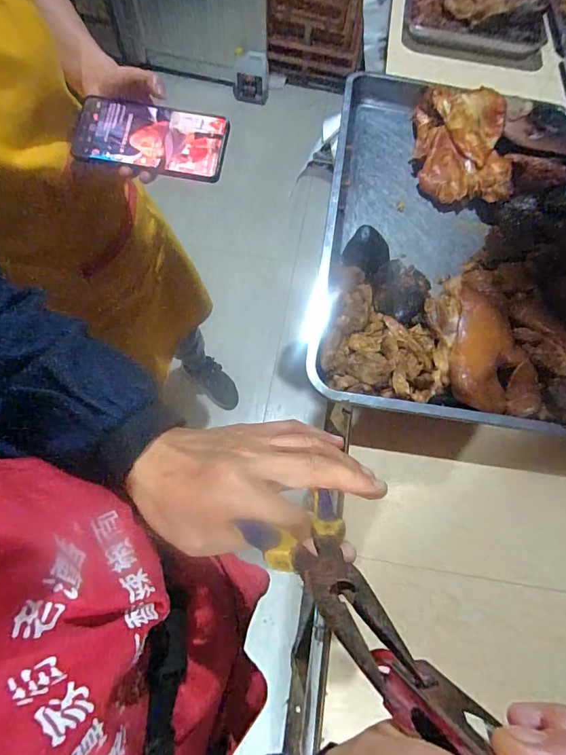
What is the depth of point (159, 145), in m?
0.458
